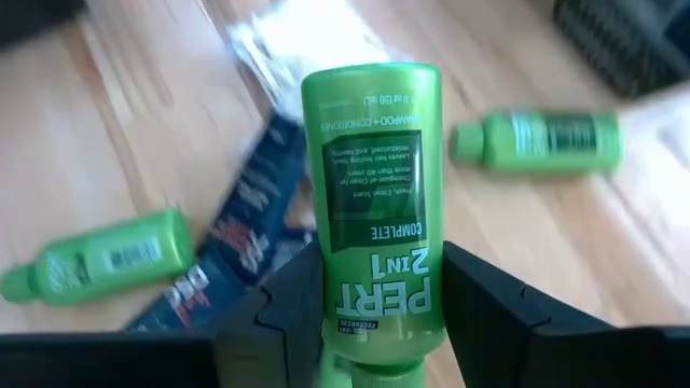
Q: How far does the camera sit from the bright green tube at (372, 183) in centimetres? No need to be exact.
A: 8
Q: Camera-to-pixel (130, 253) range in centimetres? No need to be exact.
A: 19
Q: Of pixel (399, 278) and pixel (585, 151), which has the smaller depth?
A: pixel (399, 278)
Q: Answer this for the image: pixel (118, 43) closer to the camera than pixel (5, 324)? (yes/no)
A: no
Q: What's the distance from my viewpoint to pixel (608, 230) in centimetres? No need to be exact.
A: 21
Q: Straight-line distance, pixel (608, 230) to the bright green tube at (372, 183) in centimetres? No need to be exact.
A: 20
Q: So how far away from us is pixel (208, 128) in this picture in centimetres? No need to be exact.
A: 23
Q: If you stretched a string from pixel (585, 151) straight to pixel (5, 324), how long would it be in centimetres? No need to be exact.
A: 35
